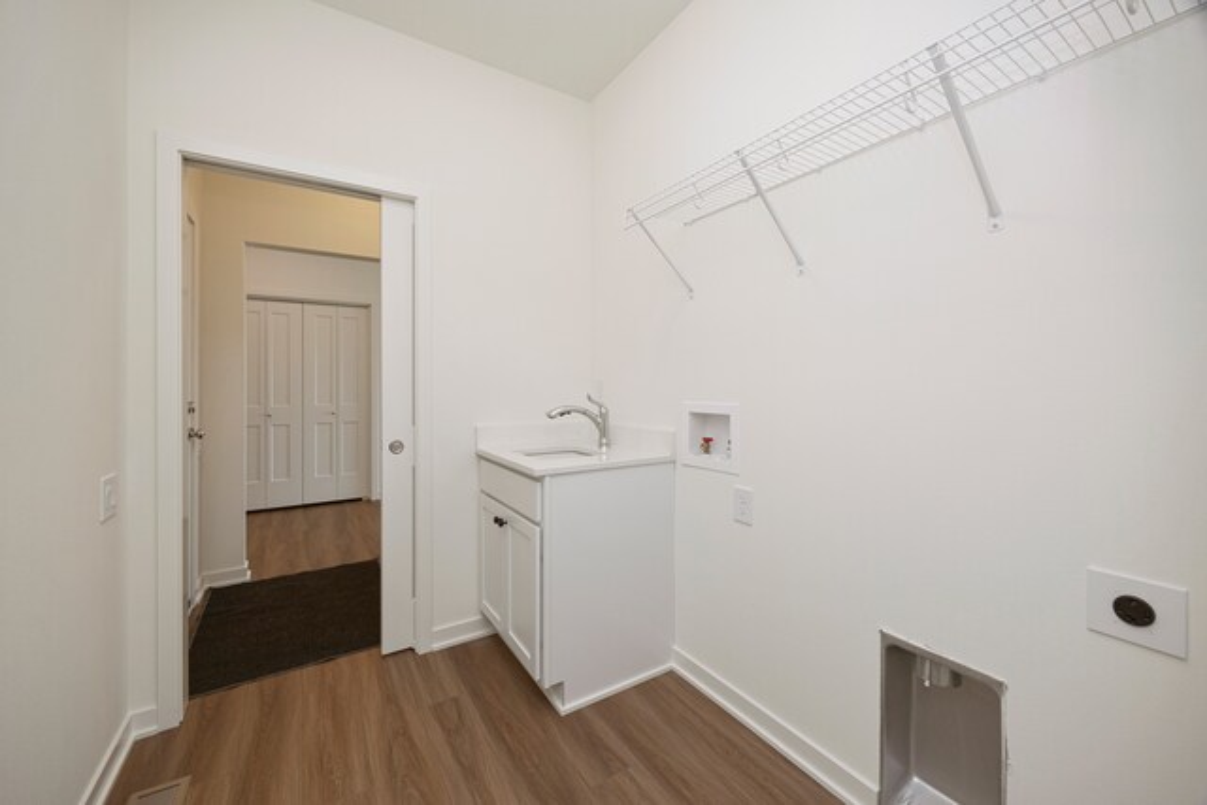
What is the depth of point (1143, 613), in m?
0.894
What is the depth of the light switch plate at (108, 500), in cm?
144.6
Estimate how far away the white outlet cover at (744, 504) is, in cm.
168.6
